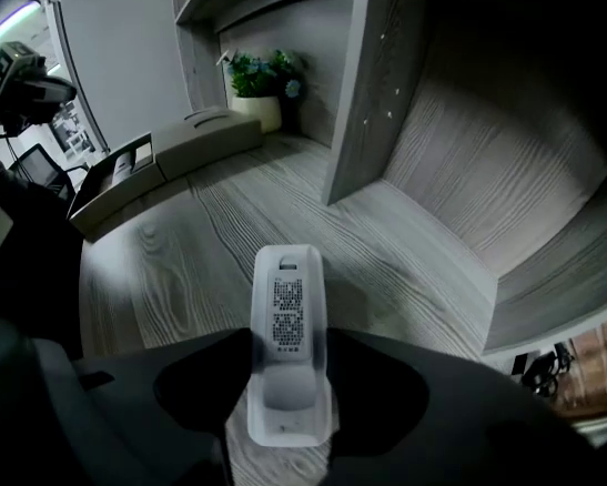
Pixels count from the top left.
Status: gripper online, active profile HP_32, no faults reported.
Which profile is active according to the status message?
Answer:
HP_32
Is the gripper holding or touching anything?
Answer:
Yes, its dark fingers are on either side of a white device that looks like a remote control.
Please give distance of the spot at x=167, y=155 from the white remote control located at x=286, y=332. Give it in centimeters. Leave out the unit.
Answer:
28.6
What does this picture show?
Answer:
A gripper is at a wood-grain desk with a white handheld device between its dark fingers, and a potted plant and a box sit further back.
